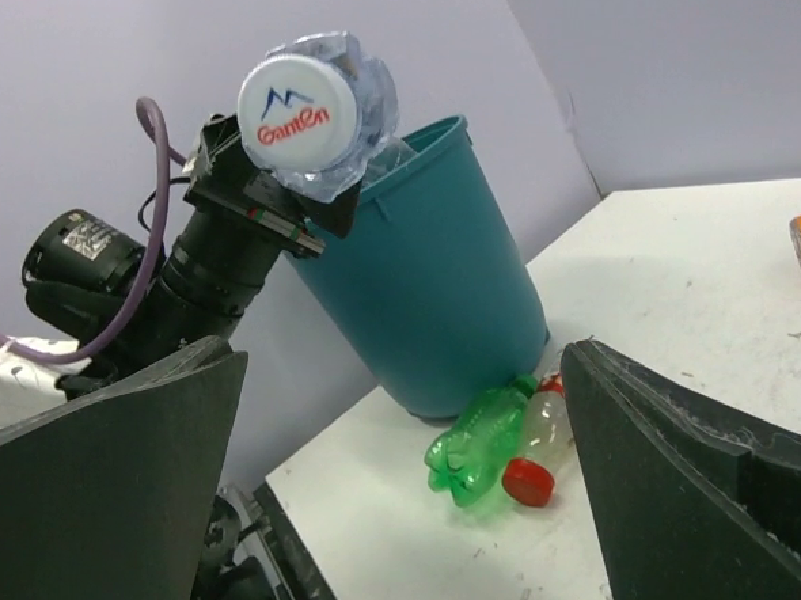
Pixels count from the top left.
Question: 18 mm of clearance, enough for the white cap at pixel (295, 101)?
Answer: No.

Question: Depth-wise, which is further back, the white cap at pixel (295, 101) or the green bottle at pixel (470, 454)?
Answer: green bottle

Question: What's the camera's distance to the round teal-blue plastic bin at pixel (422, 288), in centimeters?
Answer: 54.8

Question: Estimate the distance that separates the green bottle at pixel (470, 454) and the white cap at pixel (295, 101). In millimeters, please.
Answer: 387

